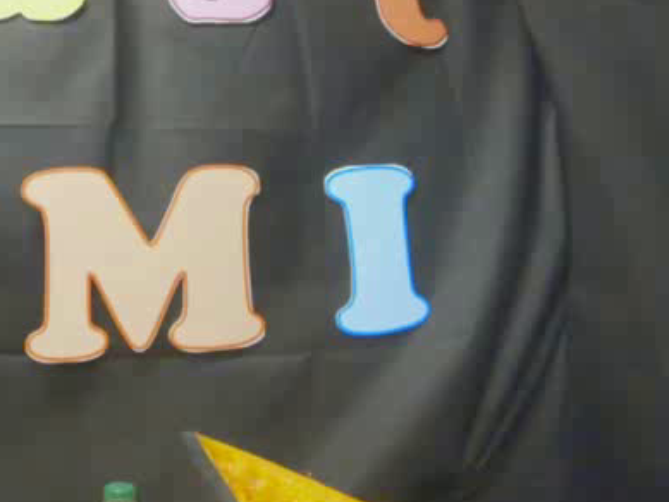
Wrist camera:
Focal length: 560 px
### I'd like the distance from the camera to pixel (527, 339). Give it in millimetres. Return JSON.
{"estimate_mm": 918}

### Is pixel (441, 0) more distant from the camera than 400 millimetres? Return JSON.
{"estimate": true}

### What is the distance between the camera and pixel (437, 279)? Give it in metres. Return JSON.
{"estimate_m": 0.896}

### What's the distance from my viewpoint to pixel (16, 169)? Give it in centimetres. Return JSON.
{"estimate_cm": 64.9}

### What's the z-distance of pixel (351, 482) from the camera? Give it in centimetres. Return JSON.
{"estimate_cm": 80.3}

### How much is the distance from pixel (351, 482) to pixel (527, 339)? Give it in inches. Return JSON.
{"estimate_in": 15.0}

